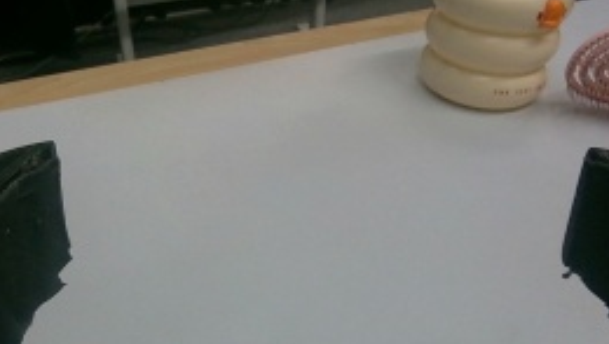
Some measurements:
Seen from the camera, which is farther off, the point at 52,272 or the cream ribbed cup at pixel 495,33?
=> the cream ribbed cup at pixel 495,33
distance from the point at 399,228 to the cream ribbed cup at pixel 495,33? I need it in centimetres.
=> approx. 18 cm
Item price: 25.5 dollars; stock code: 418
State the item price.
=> 25.5 dollars
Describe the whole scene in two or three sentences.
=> The view looks across a mostly empty, light grey surface with a wooden edge, and the area beyond it is dark. A cream object made of stacked rounded rings, with a small orange detail, stands near the top right, beside a pink item with bristles that is cut off by the frame. Dark, worn gripper fingers show at the left and right edges.
Give the depth of the point at 462,54 relative to the camera. I need it in centimetres.
=> approx. 40 cm
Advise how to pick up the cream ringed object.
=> Grip it gently around its sides.
Determine whether the point at 603,176 is positioned farther from the camera than the point at 237,162. Answer yes or no.
=> no
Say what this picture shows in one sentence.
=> A pale tabletop with a wooden edge holds a cream ringed object and part of a pink bristled item, seen between two dark gripper fingers.
